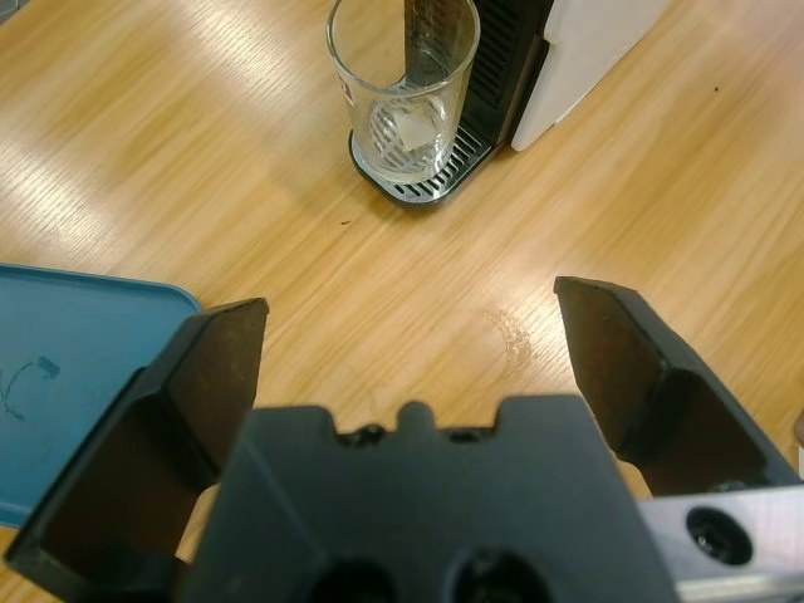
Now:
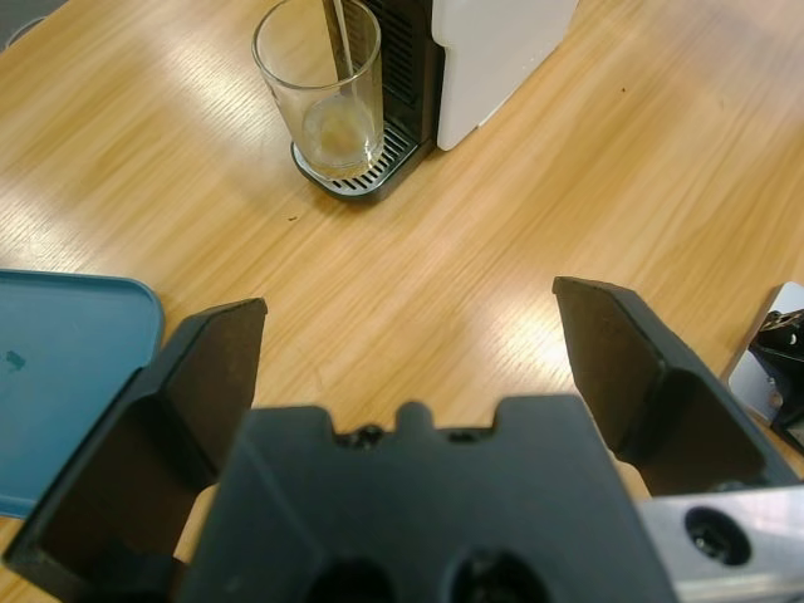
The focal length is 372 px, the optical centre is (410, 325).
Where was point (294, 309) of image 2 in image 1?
[347, 324]
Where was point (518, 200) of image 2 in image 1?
[595, 211]
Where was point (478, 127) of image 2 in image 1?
[554, 124]
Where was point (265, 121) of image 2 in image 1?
[317, 105]
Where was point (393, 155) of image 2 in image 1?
[463, 156]
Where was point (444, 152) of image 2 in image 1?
[515, 153]
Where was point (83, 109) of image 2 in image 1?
[112, 82]
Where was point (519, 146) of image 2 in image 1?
[599, 148]
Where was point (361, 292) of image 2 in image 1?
[419, 308]
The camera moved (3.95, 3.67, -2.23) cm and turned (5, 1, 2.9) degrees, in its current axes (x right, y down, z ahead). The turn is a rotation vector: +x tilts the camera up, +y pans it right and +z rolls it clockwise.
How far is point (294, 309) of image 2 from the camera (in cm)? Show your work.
Same point in image 1: (347, 324)
Lens distortion: small
Corrected for the turn = (347, 324) rotated by (-5, -1, -2.9) degrees = (341, 360)
Shift in y = 360 - 309 = 51 px
Pixels from centre = 360 - 325 = 35 px
Depth = (focal length · move down - pixels from centre · move ahead) / shift = (372 · 3.67 - 35 · (-2.23)) / 51 = (1365.24 - (-78.05)) / 51 = 1443.29 / 51 = 28.3 cm
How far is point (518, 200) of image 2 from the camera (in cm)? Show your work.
Same point in image 1: (595, 211)
Lens distortion: small
Corrected for the turn = (595, 211) rotated by (-5, -1, -2.9) degrees = (578, 238)
Shift in x = 578 - 518 = 60 px
Pixels from centre = 578 - 410 = 168 px
Depth = (focal length · move right - pixels from centre · move ahead) / shift = (372 · 3.95 - 168 · (-2.23)) / 60 = (1469.4 - (-374.64)) / 60 = 1844.04 / 60 = 30.7 cm
